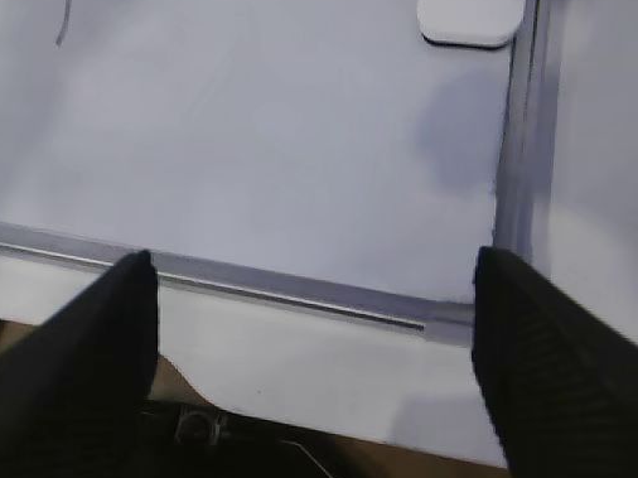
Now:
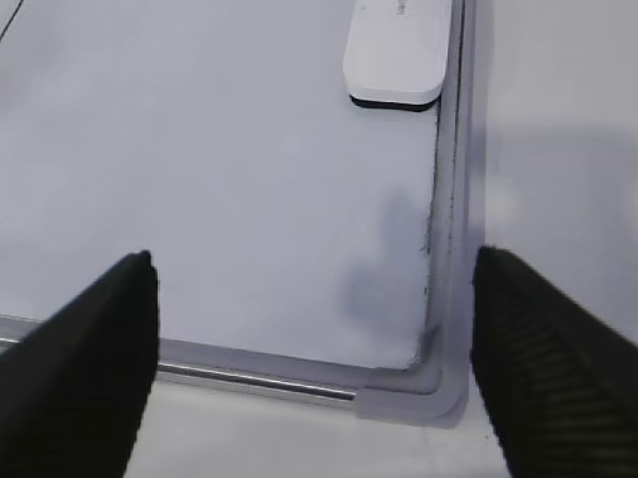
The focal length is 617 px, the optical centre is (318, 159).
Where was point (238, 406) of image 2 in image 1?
[322, 329]
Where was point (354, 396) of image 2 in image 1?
[424, 326]
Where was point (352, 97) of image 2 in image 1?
[424, 37]
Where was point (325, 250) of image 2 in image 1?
[397, 191]
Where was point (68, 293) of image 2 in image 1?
[167, 225]
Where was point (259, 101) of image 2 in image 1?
[330, 38]
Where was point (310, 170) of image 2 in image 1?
[382, 112]
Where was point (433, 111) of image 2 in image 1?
[507, 50]
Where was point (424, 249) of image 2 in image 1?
[492, 192]
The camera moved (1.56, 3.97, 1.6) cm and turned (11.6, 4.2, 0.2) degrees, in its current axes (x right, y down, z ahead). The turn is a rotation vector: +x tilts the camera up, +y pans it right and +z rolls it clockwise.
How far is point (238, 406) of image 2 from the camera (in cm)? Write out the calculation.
In image 1: (322, 329)
Lens distortion: small
Corrected for the turn = (322, 329) rotated by (-11.6, -4.2, -0.2) degrees = (276, 474)
Parallax in y = 474 - 406 = 68 px
Pixels from centre = 474 - 159 = 315 px
Depth = (focal length * move down - pixels from centre * move ahead) / parallax = (617 * 3.97 - 315 * 1.6) / 68 = (2449.49 - 504) / 68 = 1945.49 / 68 = 28.6 cm
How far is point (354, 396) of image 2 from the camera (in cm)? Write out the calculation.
In image 1: (424, 326)
Lens distortion: small
Corrected for the turn = (424, 326) rotated by (-11.6, -4.2, -0.2) degrees = (385, 467)
Parallax in y = 467 - 396 = 71 px
Pixels from centre = 467 - 159 = 308 px
Depth = (focal length * move down - pixels from centre * move ahead) / parallax = (617 * 3.97 - 308 * 1.6) / 71 = (2449.49 - 492.8) / 71 = 1956.69 / 71 = 27.6 cm
